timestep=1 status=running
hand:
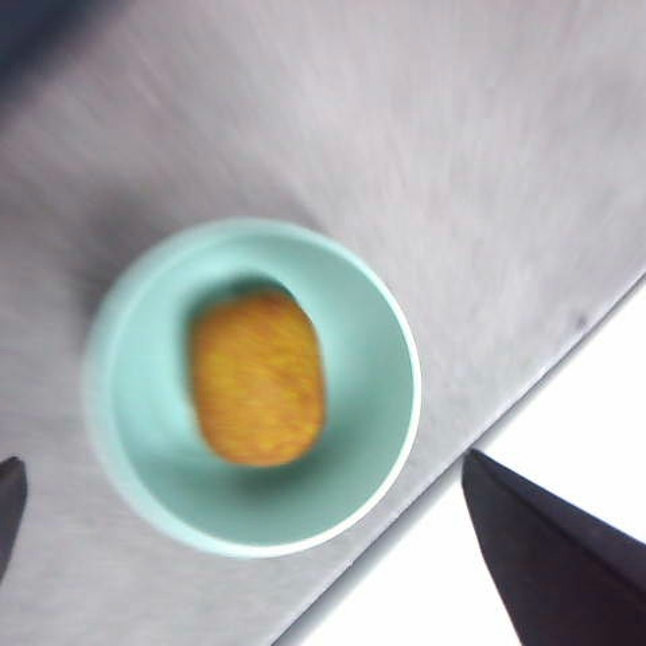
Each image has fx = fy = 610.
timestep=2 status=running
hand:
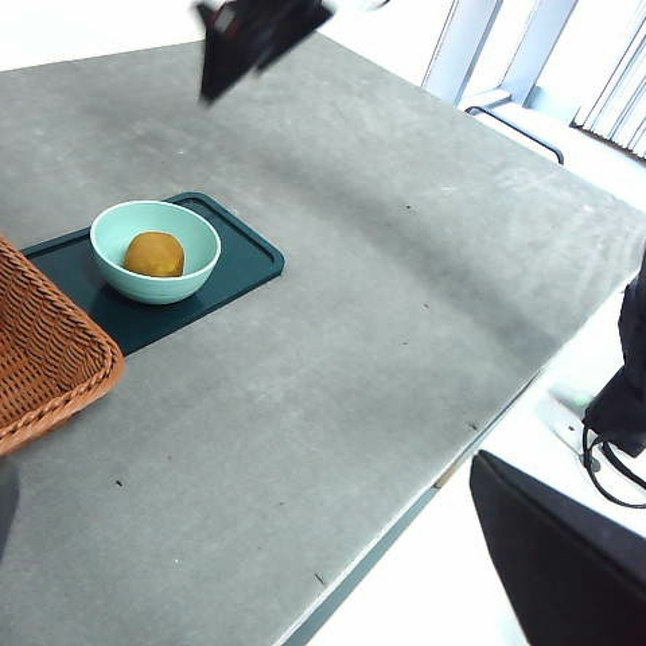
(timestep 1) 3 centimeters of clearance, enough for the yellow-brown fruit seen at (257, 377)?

no

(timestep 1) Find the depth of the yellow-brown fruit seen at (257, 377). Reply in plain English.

It's about 22.9 centimeters away.

